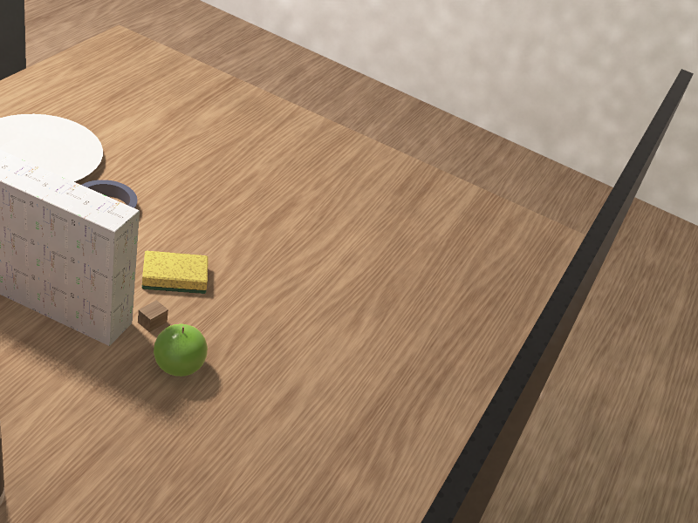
Estimate how far from the lens the sponge seen at (x=174, y=272) is. [cm] No need to be exact. Don't use digits.
One hundred thirty-five centimetres

Which is the closer of the two, the plate seen at (x=51, y=144) or the block seen at (x=153, y=315)?
The block

Tell me how much more distant the surface at (x=4, y=64) is than the surface at (x=67, y=193). [cm] No need to be exact. Don't use digits.
Ninety-two centimetres

how far is the plate seen at (x=51, y=144) from the block seen at (x=153, y=315) in real life
[cm] No need to be exact. Don't use digits.
Forty-six centimetres

the depth at the surface at (x=494, y=275) in cm? No need to be exact. Don't use digits.
One hundred fifty-three centimetres

Relative to the camera, is the surface at (x=155, y=252) farther off than the surface at (x=632, y=396)? Return a boolean.
False

Depth of the surface at (x=1, y=248) from the viewer in cm? No need to be exact. Don't use digits.
One hundred twenty-three centimetres

Estimate the distance from the camera to the surface at (x=93, y=273). [cm] No need to be exact. Don't use digits.
One hundred eighteen centimetres

